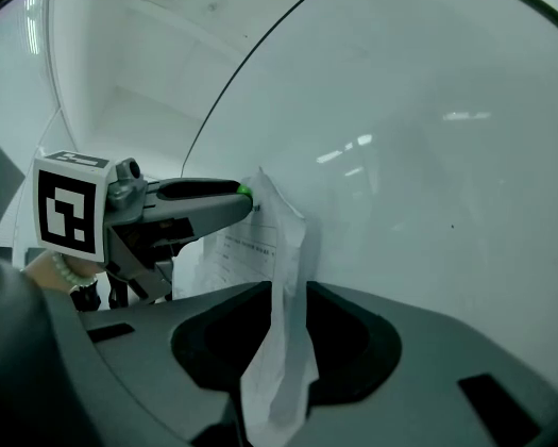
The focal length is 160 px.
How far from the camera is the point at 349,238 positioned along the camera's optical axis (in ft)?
0.301

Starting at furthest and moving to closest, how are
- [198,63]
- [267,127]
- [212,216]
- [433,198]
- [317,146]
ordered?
[198,63] → [267,127] → [212,216] → [317,146] → [433,198]

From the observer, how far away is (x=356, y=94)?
8.8 centimetres

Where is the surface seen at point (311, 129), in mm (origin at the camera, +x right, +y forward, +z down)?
(28, 120, -80)

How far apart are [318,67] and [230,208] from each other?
173 mm

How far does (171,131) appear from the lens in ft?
7.924

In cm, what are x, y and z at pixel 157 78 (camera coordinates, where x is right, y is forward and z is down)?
(-201.0, 160.3, -224.2)

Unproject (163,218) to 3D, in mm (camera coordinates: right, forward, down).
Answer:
(-97, 119, -2)

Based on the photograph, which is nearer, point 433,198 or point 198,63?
point 433,198

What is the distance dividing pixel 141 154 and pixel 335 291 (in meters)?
3.386

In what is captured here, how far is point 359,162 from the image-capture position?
3.47 inches

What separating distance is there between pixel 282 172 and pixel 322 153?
46mm

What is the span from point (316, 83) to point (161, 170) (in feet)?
10.597

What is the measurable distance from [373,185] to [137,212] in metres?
0.180

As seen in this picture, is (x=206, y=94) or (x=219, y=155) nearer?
(x=219, y=155)

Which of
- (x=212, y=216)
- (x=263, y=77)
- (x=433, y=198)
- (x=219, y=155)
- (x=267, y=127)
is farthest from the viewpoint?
(x=219, y=155)

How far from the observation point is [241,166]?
0.707ft

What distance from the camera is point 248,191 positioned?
17.4 centimetres

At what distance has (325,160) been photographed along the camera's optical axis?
0.108 m

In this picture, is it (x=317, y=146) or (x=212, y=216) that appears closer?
(x=317, y=146)

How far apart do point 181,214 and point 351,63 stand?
0.649 feet

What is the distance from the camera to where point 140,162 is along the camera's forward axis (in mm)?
2155

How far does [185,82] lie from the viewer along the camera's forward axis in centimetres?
181.1
